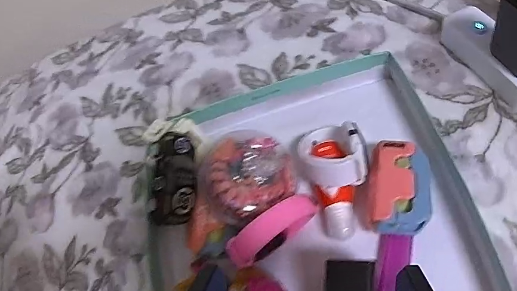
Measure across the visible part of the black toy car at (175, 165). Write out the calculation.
Actual size: about 7.1 cm
Edges: (170, 224), (178, 133)
Apparent size = sqrt((178 - 170)^2 + (224 - 133)^2) = 91 px
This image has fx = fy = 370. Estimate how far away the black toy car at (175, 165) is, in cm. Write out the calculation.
Distance from the camera = focal length * actual size / apparent size = 370 * 7.1 / 91 = 28.9 cm
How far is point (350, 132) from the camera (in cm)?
25.6
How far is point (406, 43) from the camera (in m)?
0.346
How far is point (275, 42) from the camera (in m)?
0.378
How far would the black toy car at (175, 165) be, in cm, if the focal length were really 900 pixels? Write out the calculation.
Distance from the camera = focal length * actual size / apparent size = 900 * 7.1 / 91 = 70.2 cm
